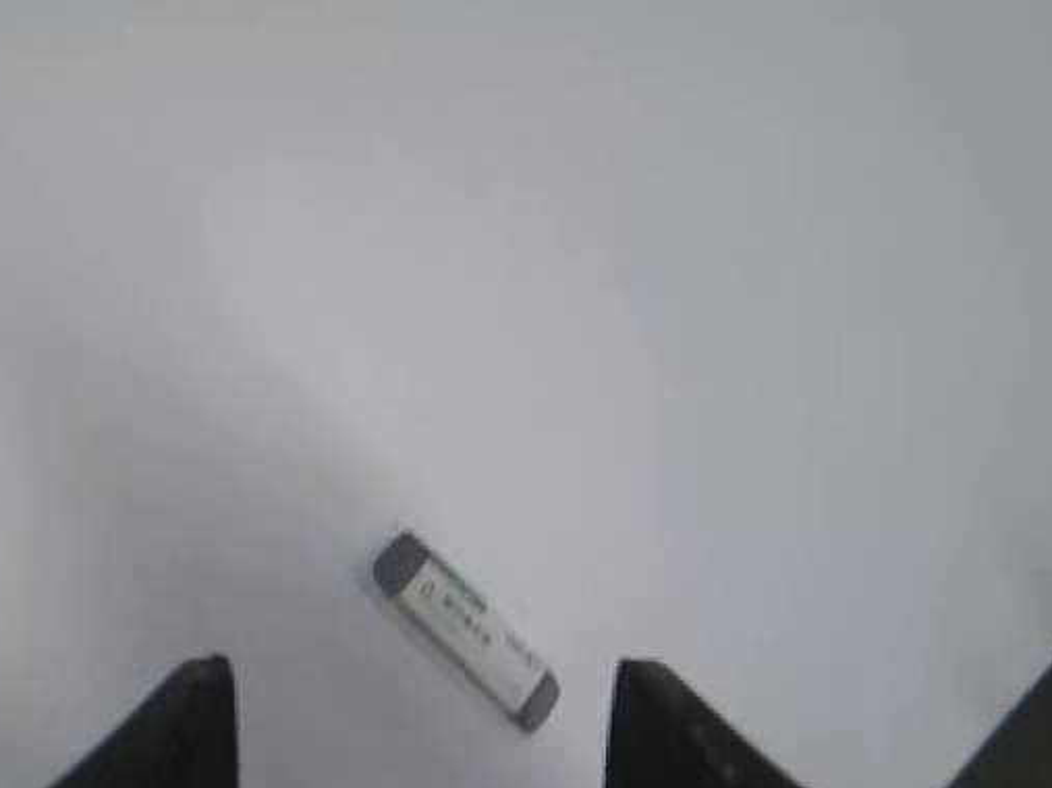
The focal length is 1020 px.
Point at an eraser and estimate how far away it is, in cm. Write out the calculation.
Pixel: (463, 631)
Opposite edges: (384, 546), (550, 712)
Size in pixels = √((550 − 384)² + (712 − 546)²) = 235 px
Real size ≈ 6.5 cm
Distance from the camera = focal length × real size / size in pixels = 1020 × 6.5 / 235 = 28.2 cm
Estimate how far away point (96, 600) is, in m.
0.249
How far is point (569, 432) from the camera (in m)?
0.302
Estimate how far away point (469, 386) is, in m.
0.294
